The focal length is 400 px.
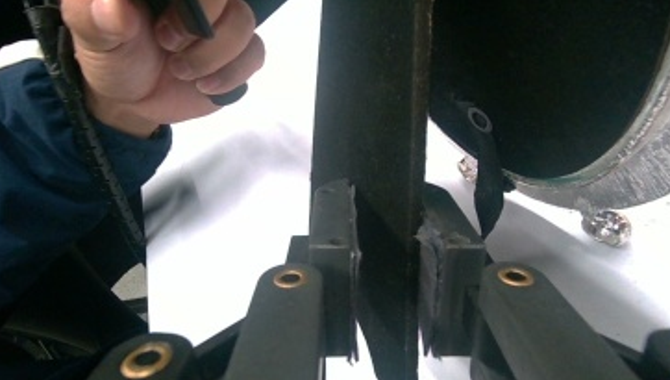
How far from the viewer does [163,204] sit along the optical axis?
0.33 m

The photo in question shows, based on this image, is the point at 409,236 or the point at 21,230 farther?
the point at 21,230

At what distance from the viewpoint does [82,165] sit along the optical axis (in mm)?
258

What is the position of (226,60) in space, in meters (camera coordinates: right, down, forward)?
(-0.054, -0.065, 0.202)

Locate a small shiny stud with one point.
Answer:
[607, 225]

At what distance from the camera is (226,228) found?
0.26 m

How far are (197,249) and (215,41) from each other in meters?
0.13

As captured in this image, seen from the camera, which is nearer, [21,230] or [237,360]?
[237,360]

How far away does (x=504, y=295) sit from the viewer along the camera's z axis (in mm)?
66

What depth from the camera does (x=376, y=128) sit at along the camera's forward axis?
99 millimetres

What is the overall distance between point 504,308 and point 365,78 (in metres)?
0.07

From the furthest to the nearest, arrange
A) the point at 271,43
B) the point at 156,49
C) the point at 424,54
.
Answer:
the point at 271,43
the point at 156,49
the point at 424,54

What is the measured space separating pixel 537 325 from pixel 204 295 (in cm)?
20.3

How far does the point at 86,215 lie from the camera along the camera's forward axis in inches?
11.27

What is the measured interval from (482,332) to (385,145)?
0.146ft

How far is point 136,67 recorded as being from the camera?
0.20 m

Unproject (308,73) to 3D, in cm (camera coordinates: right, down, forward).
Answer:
(-2.2, -9.6, 33.3)

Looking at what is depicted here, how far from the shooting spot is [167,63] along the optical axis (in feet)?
0.73
